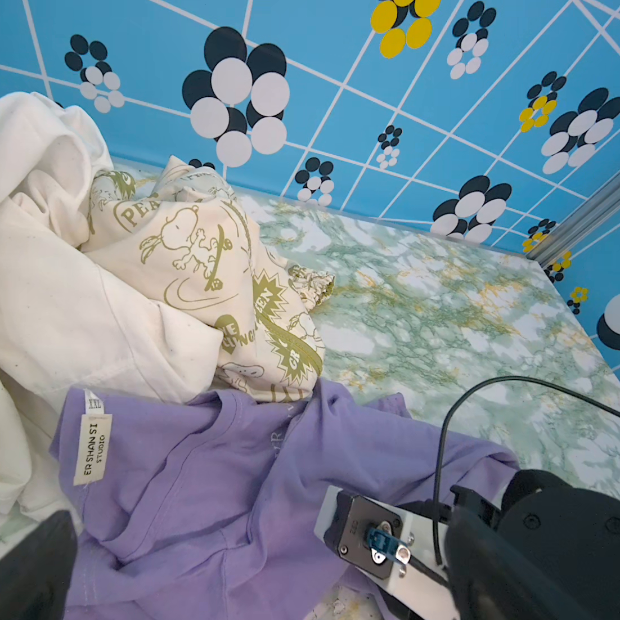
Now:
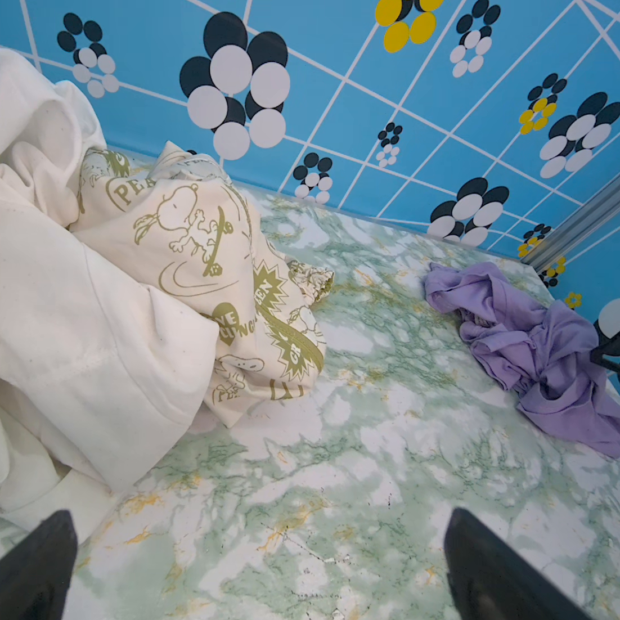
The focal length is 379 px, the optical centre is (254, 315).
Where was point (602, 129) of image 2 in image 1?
[605, 124]
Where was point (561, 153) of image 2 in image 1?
[563, 149]
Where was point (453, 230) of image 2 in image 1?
[456, 228]
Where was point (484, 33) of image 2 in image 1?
[480, 35]
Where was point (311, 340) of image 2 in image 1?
[310, 345]
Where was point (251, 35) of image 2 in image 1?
[250, 47]
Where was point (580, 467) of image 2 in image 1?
[582, 461]
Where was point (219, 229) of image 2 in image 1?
[219, 246]
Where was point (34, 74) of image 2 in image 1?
[46, 112]
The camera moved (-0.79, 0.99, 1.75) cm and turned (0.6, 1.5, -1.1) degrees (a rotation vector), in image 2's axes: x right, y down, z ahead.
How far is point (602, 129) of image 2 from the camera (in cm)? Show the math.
Match in image 1: (605, 124)
Lens distortion: small, but non-square pixels can throw off triangulation
Estimated depth ≈ 63.2 cm
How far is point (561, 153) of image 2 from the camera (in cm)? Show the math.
Match in image 1: (563, 149)
Lens distortion: small, but non-square pixels can throw off triangulation
Estimated depth ≈ 66.0 cm
